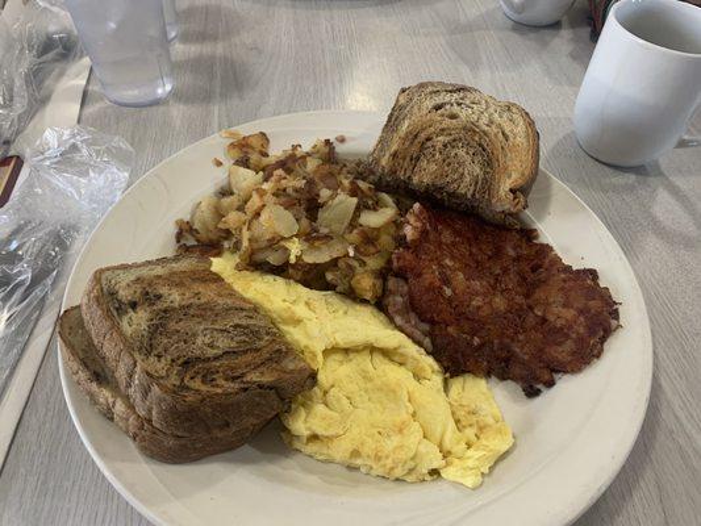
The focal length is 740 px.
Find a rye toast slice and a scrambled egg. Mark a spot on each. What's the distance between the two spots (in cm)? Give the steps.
Rye toast slice: at (190, 349), depth ≈ 33.4 cm
Scrambled egg: at (375, 389), depth ≈ 36.4 cm
Gap across the image ≈ 8.8 cm
Depth gap = 36.4 - 33.4 = 3.0 cm
Straight-line distance = sqrt(gap across the image^2 + depth gap^2) = sqrt(8.8^2 + 3.0^2) = 9.3 cm
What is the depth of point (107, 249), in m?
0.393
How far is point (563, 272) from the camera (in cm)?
39.1
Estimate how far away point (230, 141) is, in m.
0.456
